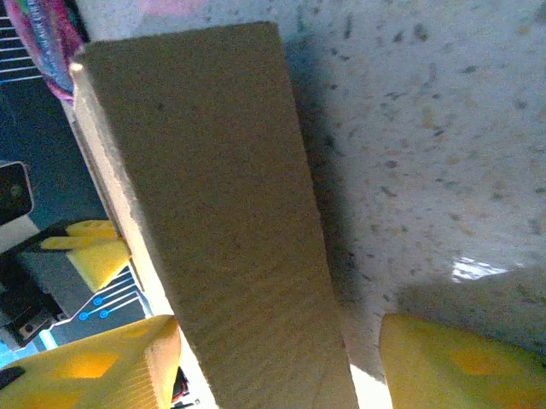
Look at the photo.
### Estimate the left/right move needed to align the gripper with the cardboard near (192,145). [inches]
0.7 inches to the left

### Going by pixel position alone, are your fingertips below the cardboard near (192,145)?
yes

